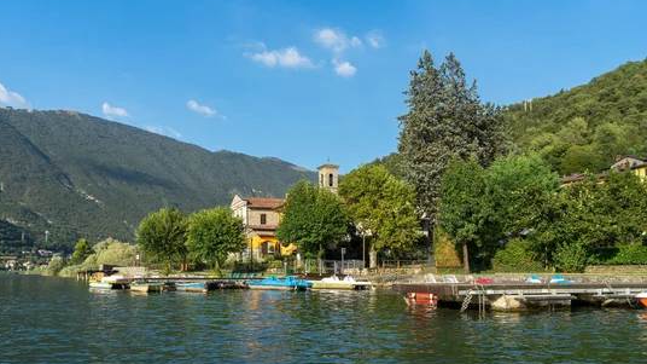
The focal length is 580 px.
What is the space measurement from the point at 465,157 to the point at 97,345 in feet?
174

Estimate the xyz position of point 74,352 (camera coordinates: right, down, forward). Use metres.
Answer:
(-10.16, 6.94, 23.64)

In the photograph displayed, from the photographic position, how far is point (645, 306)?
135 feet

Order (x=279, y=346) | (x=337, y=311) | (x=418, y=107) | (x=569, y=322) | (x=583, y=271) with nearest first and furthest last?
(x=279, y=346), (x=569, y=322), (x=337, y=311), (x=583, y=271), (x=418, y=107)

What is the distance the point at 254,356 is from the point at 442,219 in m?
43.8

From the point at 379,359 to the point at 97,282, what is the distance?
213 feet

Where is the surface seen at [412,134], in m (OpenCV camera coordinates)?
(10.73, -5.69, 70.81)

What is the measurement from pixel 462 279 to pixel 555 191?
1767 centimetres

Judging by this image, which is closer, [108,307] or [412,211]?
[108,307]

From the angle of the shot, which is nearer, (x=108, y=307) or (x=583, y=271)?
(x=108, y=307)

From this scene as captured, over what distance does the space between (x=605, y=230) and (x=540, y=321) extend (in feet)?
85.0

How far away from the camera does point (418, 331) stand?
28.8m

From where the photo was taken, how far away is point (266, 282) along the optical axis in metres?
67.0

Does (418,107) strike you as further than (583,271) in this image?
Yes

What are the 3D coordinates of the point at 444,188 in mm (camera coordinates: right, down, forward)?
(13078, 653, 63163)

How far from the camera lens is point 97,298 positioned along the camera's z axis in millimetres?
57851

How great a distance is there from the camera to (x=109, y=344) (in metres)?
26.0

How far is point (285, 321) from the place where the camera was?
113 ft

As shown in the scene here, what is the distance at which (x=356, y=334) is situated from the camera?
93.0 ft

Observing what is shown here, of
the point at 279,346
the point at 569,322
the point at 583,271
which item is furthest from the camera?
the point at 583,271

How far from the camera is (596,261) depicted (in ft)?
184

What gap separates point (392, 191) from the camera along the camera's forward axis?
74757 mm

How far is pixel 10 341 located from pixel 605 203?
181 ft
